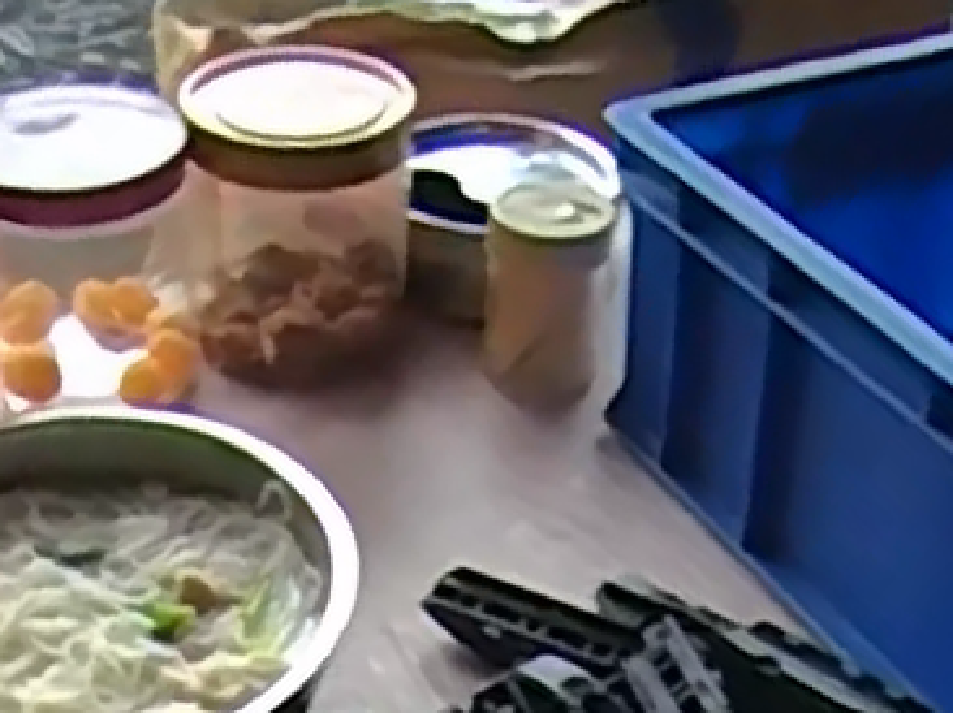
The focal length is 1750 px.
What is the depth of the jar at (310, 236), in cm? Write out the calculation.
Endpoints: (295, 43), (295, 386)
True size: about 13.3 cm
Size in pixels = 386 - 43 = 343 px
Depth = focal length * true size / size in pixels = 1750 * 13.3 / 343 = 67.9 cm
